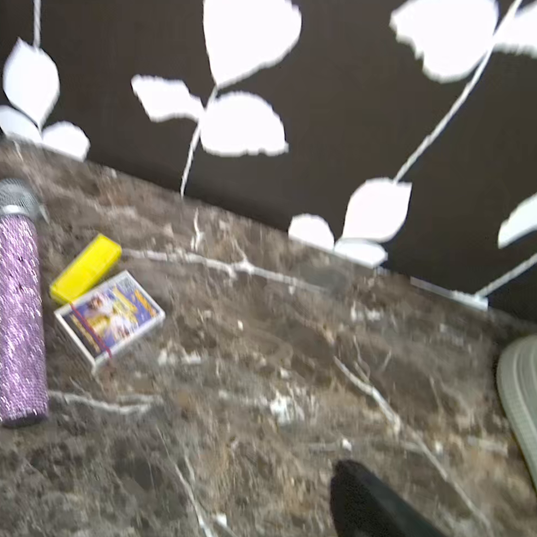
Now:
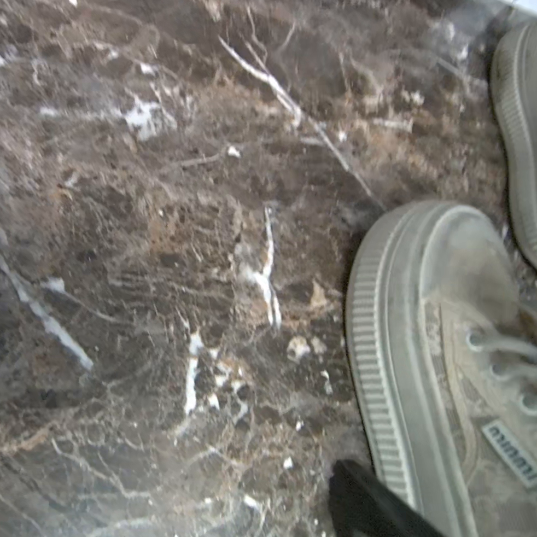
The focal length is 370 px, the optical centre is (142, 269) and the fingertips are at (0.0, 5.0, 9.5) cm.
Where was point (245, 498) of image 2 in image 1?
out of view
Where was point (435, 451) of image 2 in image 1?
out of view
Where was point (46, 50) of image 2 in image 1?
[224, 354]
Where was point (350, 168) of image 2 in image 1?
[449, 477]
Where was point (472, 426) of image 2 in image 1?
out of view
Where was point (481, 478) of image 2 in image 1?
out of view
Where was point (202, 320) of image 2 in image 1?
out of view
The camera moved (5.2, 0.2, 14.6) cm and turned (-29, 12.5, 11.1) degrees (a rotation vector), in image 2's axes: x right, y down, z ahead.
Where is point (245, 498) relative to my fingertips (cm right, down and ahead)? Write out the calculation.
Same point in image 1: out of view, so can't triangulate
Depth by eye ≈ 18.3 cm
Right of the camera ≈ 5.1 cm
Down from the camera ≈ 10.7 cm
From the fingertips = (right, down, depth) - fingertips = (5.1, 10.7, 18.3) - (0.0, 5.0, 9.5) = (5.1, 5.7, 8.8) cm
Between the fingers? no
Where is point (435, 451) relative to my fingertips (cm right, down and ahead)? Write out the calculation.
Same point in image 1: out of view, so can't triangulate
Depth by eye ≈ 18.4 cm
Right of the camera ≈ 14.6 cm
Down from the camera ≈ 8.6 cm
From the fingertips = (right, down, depth) - fingertips = (14.6, 8.6, 18.4) - (0.0, 5.0, 9.5) = (14.6, 3.6, 8.9) cm
Between the fingers? no
